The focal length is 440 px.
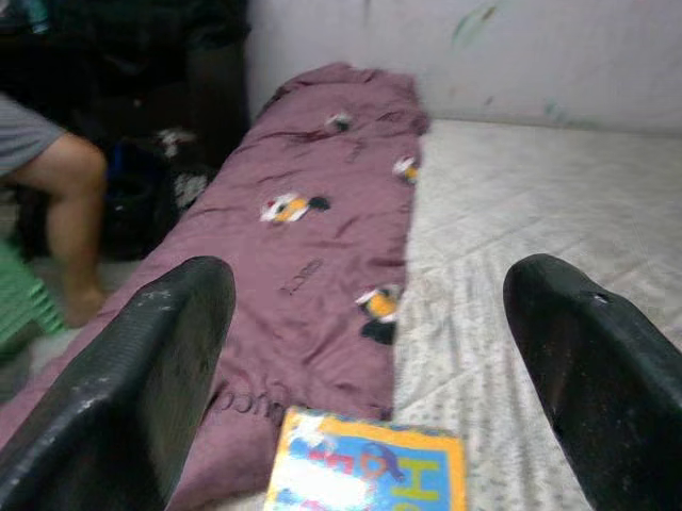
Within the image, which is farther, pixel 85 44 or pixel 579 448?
pixel 85 44

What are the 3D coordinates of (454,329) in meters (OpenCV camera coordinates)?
(0.152, 0.101, 0.595)

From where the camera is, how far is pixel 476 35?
122.1 cm

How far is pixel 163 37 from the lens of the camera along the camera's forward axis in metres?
0.968

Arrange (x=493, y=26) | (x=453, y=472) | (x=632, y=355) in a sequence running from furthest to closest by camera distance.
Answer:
(x=493, y=26) → (x=453, y=472) → (x=632, y=355)

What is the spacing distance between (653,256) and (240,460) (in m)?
0.747

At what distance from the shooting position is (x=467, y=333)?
0.587 metres

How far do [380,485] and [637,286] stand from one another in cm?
53.2

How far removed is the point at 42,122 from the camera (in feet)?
2.885

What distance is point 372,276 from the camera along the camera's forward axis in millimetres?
656

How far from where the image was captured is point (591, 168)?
1055 mm

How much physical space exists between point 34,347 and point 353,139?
91.6 cm

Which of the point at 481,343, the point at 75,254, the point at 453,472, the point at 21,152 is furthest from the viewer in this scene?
the point at 75,254

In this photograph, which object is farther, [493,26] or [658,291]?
[493,26]

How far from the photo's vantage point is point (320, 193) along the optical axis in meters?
0.880

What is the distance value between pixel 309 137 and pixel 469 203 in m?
0.431

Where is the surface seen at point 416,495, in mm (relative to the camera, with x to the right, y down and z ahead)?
(66, 219, 396)

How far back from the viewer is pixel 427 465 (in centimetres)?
41.7

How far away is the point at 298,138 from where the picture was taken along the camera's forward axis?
3.522ft

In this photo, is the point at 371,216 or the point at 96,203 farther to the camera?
the point at 96,203

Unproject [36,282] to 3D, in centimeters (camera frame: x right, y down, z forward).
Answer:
(-70.3, 6.2, 99.6)

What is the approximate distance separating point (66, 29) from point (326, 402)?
1.061 meters

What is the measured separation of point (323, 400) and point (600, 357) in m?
0.423
